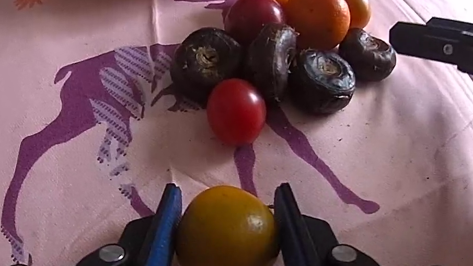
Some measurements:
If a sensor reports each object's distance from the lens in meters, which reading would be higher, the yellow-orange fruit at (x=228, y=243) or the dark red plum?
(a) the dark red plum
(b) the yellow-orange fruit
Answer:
a
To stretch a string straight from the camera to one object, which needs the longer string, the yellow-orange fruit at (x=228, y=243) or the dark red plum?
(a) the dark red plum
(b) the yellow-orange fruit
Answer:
a
